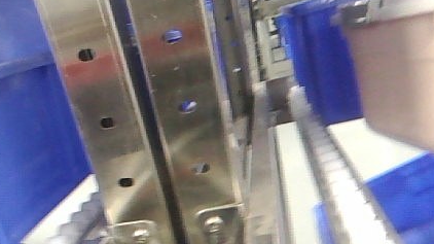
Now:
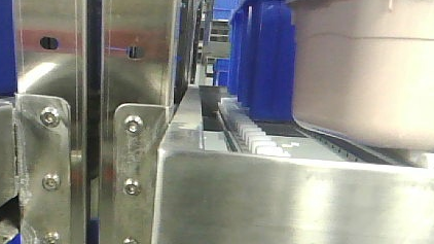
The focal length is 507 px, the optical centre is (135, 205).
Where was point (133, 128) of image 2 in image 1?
[214, 228]
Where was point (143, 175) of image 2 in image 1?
out of view
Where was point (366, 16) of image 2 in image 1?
[417, 40]
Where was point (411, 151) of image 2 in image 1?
out of view
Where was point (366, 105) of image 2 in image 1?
out of view
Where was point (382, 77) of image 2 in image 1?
out of view
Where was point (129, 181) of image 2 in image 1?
out of view
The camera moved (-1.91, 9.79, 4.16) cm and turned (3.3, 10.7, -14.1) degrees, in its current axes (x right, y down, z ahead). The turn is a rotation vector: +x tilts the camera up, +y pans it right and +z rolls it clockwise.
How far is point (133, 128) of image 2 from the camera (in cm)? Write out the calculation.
Match in image 1: (214, 228)
Lens distortion: small
With the camera's turn undone = (214, 228) rotated by (-3.3, -10.7, 14.1) degrees = (108, 264)
Shift in y = 264 - 128 = 136 px
Pixels from centre = 264 - 205 = 59 px
Depth = (focal length × move down - pixels from centre × move ahead) / shift = (507 × 9.79 - 59 × 4.16) / 136 = (4963.53 - 245.44) / 136 = 4718.09 / 136 = 34.7 cm
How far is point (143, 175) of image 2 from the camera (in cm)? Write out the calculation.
Match in image 1: out of view, so can't triangulate
Estimated depth ≈ 36.1 cm
